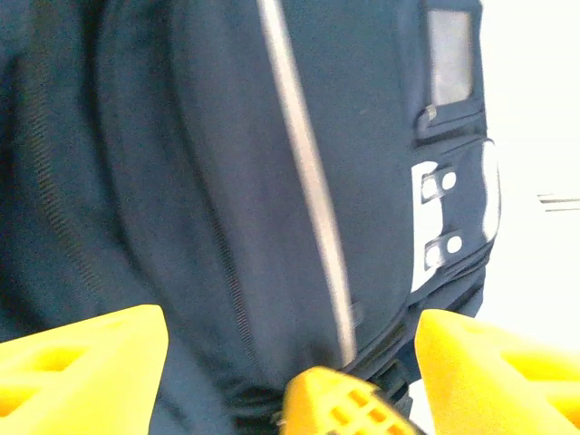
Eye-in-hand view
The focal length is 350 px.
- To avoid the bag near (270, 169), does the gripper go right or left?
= right
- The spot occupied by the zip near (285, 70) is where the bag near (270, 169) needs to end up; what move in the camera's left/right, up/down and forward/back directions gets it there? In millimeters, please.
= right: 7, up: 50, forward: 4
